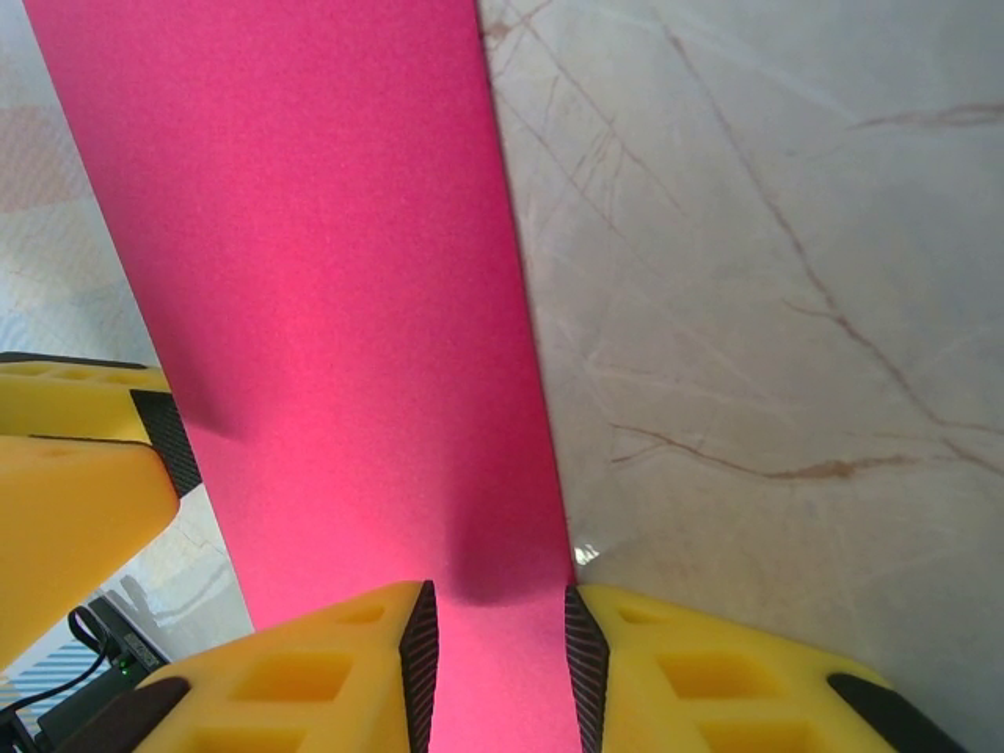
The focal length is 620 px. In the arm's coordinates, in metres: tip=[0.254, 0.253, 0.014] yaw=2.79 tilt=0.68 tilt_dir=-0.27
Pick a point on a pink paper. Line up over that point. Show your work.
Pink paper: at (294, 160)
Where the gripper would land: (518, 596)
Offset right in the picture ≈ -0.037 m
Offset up in the picture ≈ 0.062 m
Picture right, in the arm's axes = (cos(yaw), sin(yaw)) = (cos(2.79), sin(2.79)) = (-0.939, 0.344)
Picture up, in the arm's axes = (-sin(yaw), cos(yaw)) = (-0.344, -0.939)
Move = offset right × picture right + offset up × picture up = -0.037 × (-0.939, 0.344) + 0.062 × (-0.344, -0.939) = (0.013, -0.071) m
Goal = tip + move = (0.254, 0.253) + (0.013, -0.071) = (0.267, 0.182) m
Length of the move = √(0.013² + (-0.071)²) = 0.072 m
Already lined up (within 0.02 m)? 0.072 ≥ 0.02, so no
